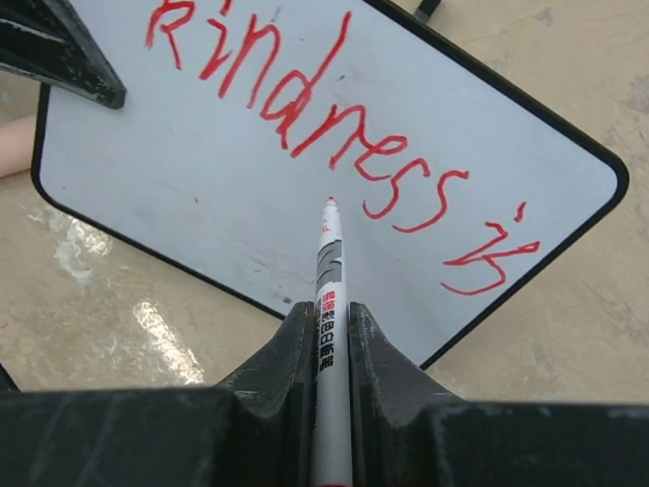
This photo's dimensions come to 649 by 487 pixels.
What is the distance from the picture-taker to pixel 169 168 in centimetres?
27.4

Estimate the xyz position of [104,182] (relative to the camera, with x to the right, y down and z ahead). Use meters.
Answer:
(-0.134, -0.037, 0.282)

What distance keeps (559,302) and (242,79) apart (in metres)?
0.300

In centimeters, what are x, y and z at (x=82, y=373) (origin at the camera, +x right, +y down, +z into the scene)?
(-17.4, 9.4, 32.7)

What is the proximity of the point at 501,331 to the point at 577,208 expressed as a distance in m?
0.157

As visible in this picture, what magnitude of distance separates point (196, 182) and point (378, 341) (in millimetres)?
202

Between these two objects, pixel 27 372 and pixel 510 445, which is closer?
pixel 510 445

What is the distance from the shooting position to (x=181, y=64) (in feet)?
0.785

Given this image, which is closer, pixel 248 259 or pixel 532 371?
pixel 248 259

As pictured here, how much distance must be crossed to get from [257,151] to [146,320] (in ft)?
0.534

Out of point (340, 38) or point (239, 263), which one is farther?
point (239, 263)

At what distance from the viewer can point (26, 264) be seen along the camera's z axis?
33.3 cm

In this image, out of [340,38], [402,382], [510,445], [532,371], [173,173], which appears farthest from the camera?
[532,371]

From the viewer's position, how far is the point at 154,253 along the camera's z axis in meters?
0.313

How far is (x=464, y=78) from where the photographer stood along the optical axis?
0.210 meters

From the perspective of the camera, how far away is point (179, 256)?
312 millimetres

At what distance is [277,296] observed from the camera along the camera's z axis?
1.052 feet

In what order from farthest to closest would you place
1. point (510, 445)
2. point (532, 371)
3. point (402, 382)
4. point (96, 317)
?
point (532, 371), point (96, 317), point (402, 382), point (510, 445)

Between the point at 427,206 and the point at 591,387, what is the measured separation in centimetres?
24.1

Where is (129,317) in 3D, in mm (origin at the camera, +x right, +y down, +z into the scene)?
(-143, 54, 336)

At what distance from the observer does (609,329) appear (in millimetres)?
369

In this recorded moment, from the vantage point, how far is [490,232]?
0.818 ft

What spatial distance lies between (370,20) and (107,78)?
0.138 m
